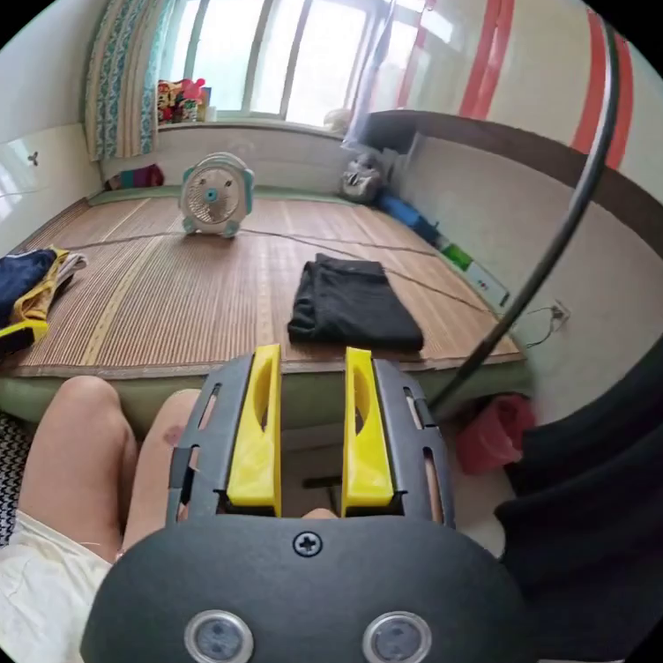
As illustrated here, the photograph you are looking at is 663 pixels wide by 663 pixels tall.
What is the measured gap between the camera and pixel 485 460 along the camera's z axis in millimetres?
1062

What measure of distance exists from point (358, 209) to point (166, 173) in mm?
1884

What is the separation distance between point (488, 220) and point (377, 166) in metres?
1.260

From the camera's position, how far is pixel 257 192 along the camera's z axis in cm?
196.1

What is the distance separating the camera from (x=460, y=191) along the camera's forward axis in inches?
64.79

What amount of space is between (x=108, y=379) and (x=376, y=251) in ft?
4.395

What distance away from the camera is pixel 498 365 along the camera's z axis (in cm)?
90.0

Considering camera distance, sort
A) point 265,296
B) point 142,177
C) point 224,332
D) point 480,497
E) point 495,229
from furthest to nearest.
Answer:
point 142,177
point 495,229
point 480,497
point 265,296
point 224,332

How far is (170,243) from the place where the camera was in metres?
1.014

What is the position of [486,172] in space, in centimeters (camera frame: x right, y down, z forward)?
(110.6, -115.4, 137.5)

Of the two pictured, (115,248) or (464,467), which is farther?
(464,467)

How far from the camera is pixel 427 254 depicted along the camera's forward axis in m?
1.547

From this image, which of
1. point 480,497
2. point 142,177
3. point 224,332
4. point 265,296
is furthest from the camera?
point 142,177

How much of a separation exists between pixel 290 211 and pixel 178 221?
0.773m

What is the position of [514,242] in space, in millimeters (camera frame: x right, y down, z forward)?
(1151, -580, 1271)

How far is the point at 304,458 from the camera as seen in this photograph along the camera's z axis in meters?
1.087

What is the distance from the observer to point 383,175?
7.391 feet

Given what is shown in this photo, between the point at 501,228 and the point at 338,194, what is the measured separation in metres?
1.638

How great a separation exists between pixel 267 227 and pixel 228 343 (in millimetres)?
923

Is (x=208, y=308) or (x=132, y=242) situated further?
(x=132, y=242)

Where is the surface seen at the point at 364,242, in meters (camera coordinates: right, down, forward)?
(0.201, -0.541, 1.442)

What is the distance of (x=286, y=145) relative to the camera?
2.013 m
